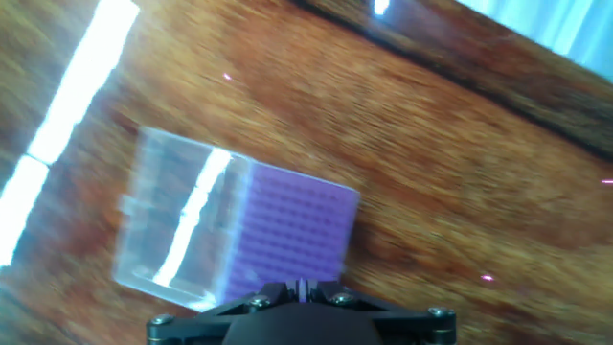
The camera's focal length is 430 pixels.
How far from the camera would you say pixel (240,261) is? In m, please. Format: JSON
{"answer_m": 0.327}

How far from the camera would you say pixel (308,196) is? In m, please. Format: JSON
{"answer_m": 0.326}

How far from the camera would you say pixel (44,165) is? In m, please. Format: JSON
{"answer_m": 0.365}

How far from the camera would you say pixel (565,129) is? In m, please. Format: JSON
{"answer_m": 0.373}

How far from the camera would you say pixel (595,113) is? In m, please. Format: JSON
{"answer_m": 0.372}

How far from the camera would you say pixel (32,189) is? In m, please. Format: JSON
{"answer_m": 0.366}

